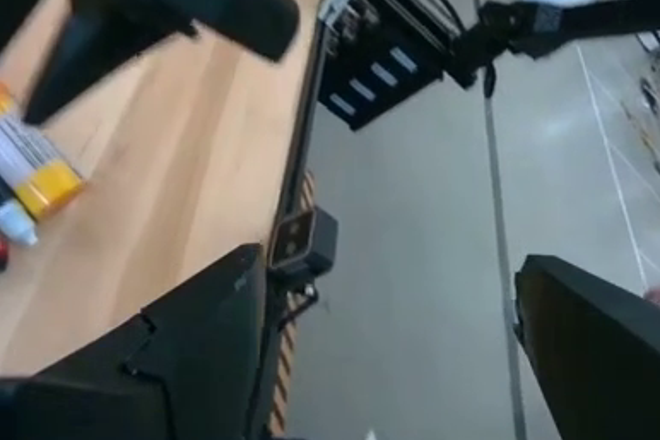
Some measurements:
Operator: In normalised coordinates running from -1 at the right edge to +1 at the left edge, is the orange-and-yellow bottle at (17, 151)'s horizontal coordinate positive or negative?
Robot: positive
Operator: For someone facing the lens head-on, which arm, left or right, would have to reach across their body to touch the orange-and-yellow bottle at (17, 151)?
Robot: left
